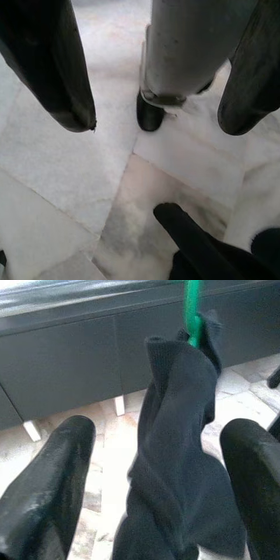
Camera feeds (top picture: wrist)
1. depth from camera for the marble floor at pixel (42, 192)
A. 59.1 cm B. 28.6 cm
A
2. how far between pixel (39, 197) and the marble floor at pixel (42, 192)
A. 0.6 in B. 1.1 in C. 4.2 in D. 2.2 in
A
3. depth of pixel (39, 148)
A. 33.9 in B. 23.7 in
B
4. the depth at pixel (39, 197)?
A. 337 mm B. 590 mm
B
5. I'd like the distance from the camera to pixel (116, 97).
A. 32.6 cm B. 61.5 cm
B
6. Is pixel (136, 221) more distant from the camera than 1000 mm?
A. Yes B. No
B
